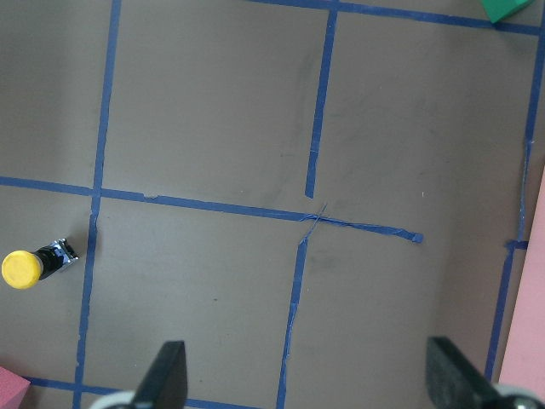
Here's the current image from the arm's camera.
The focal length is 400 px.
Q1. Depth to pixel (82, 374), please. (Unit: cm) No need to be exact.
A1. 47 cm

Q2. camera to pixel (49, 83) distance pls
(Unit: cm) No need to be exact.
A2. 44 cm

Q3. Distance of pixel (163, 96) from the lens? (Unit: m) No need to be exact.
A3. 0.44 m

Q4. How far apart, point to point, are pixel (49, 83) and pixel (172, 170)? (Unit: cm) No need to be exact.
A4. 17 cm

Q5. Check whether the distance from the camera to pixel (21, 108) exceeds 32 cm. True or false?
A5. true

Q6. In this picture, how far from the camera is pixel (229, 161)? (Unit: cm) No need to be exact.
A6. 45 cm

